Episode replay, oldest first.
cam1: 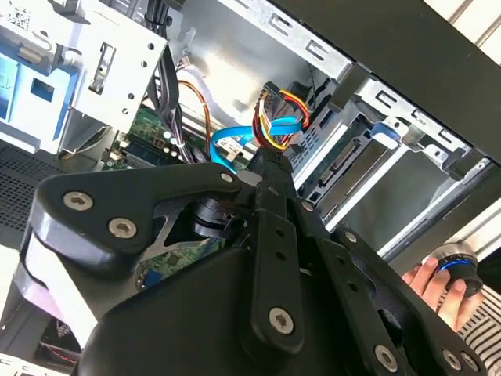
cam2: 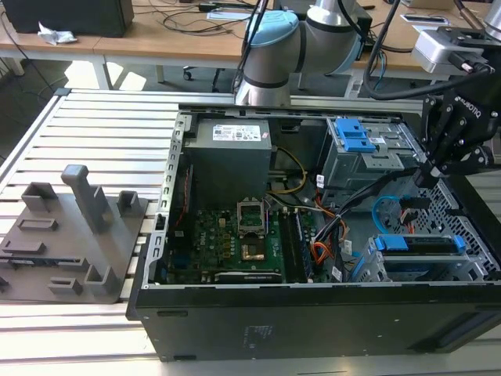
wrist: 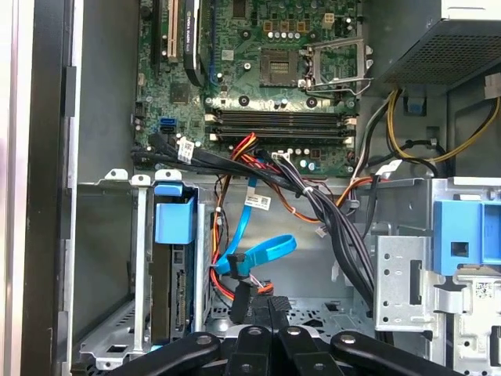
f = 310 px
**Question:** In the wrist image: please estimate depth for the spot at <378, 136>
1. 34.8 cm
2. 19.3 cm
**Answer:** 1.

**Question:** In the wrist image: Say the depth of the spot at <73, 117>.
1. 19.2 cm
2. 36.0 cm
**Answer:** 1.

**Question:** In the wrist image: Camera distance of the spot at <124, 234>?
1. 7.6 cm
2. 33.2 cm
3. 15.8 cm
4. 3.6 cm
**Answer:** 2.

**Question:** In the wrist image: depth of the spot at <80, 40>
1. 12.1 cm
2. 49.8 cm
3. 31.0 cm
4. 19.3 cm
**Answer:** 4.

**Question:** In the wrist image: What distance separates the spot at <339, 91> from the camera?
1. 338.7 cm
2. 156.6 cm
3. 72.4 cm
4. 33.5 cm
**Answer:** 4.

